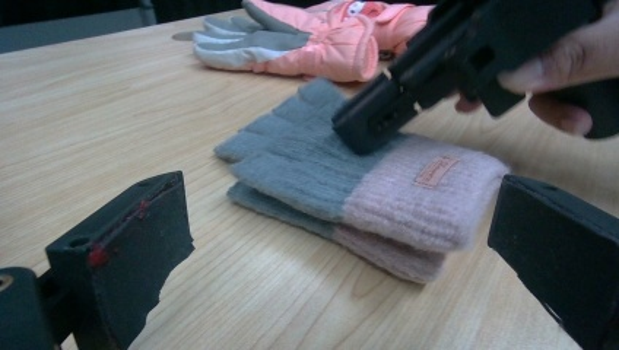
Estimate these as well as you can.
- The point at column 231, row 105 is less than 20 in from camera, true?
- yes
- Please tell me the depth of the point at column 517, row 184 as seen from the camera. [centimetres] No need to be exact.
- 8 cm
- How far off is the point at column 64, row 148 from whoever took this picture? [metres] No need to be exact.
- 0.22 m
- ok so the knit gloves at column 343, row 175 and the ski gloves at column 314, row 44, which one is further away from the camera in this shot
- the ski gloves
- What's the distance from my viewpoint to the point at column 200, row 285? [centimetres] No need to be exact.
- 14 cm
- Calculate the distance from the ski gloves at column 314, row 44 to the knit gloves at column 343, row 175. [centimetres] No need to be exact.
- 19 cm
